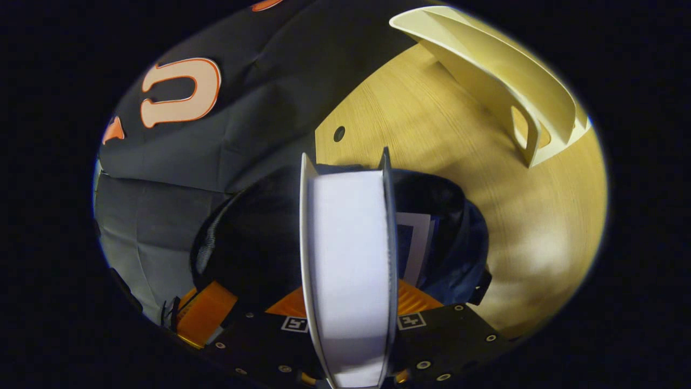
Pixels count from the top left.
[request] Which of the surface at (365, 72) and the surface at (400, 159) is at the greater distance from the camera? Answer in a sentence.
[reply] It would be the surface at (365, 72).
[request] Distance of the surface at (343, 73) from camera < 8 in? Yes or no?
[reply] No.
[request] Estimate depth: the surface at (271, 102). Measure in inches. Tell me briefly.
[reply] Maybe 16.0 in.
